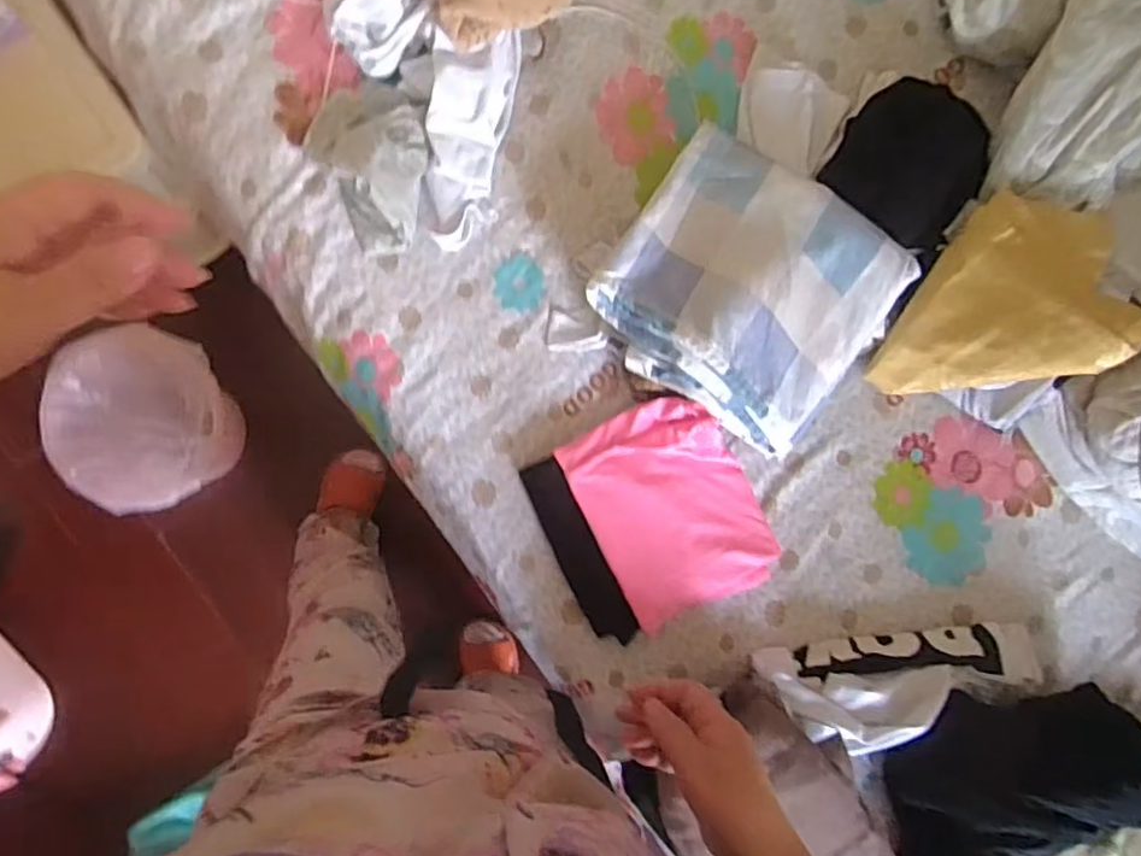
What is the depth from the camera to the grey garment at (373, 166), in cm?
79.6
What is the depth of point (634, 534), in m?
0.839
